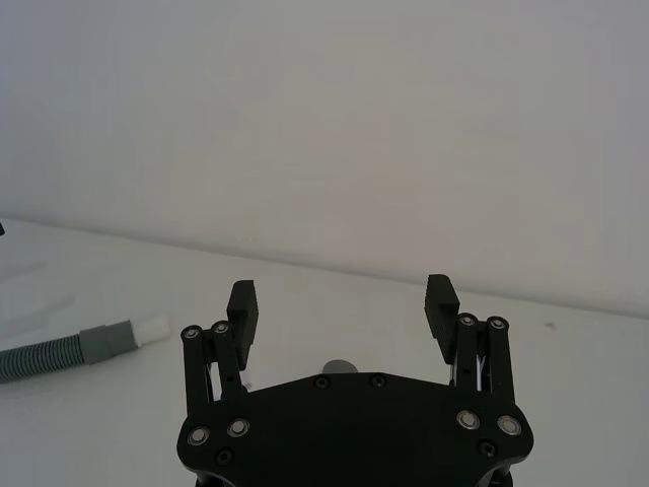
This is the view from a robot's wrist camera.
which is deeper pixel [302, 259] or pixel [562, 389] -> pixel [302, 259]
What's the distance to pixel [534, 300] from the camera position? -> approx. 397 mm
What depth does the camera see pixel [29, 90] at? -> approx. 427 mm
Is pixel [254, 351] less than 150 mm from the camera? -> no
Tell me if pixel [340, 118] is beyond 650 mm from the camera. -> no
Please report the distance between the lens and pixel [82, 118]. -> approx. 430 mm
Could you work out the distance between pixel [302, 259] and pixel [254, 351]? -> approx. 148 mm
